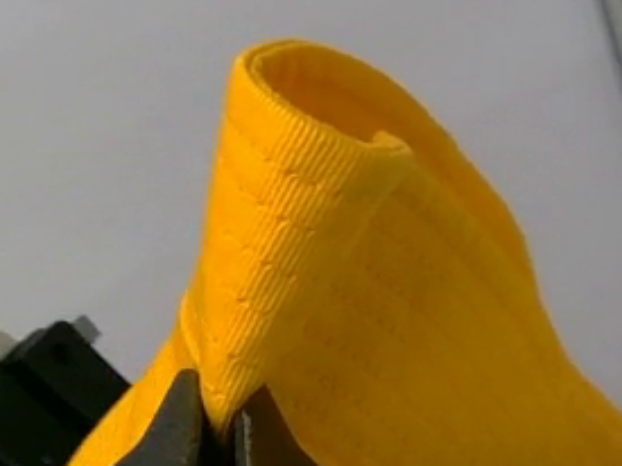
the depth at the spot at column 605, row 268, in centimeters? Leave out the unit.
100.7

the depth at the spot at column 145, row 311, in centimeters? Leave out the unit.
85.5

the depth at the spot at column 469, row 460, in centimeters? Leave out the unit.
15.8

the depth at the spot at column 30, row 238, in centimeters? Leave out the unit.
80.2

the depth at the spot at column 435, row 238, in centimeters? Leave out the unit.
14.6

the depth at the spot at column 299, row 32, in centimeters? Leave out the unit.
82.0

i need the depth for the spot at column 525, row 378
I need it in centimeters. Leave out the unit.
16.4

